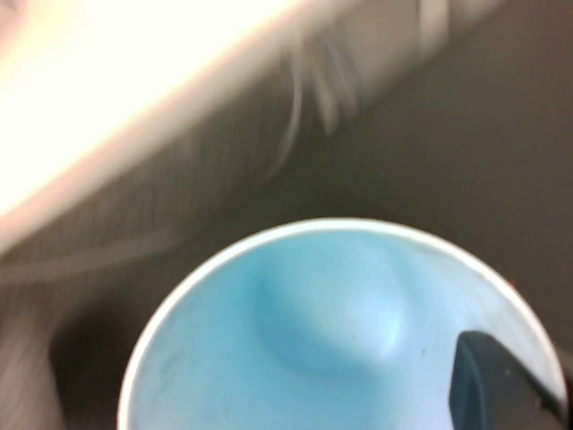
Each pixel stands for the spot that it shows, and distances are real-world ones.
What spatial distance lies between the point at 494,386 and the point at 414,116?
0.922ft

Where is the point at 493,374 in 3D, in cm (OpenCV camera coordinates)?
(3.7, 2.6, 9.3)

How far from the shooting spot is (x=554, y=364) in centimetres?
9.7

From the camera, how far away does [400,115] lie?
35.2cm

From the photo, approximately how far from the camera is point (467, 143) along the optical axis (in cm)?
33.5

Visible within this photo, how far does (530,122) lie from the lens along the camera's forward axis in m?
0.333

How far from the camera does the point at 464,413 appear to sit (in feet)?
0.348

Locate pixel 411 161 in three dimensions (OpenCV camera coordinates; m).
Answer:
(0.082, -0.037, 0.336)

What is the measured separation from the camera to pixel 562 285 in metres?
0.309

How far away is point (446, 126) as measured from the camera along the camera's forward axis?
1.123ft

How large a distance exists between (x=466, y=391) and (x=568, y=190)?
25.6 cm

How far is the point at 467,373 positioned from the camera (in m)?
0.104

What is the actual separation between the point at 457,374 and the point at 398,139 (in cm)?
24.9

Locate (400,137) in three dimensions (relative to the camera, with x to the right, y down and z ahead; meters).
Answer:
(0.077, -0.053, 0.345)

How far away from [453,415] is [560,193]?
0.246 metres

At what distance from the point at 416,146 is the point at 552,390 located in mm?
260

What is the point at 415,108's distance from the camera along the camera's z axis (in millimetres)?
352
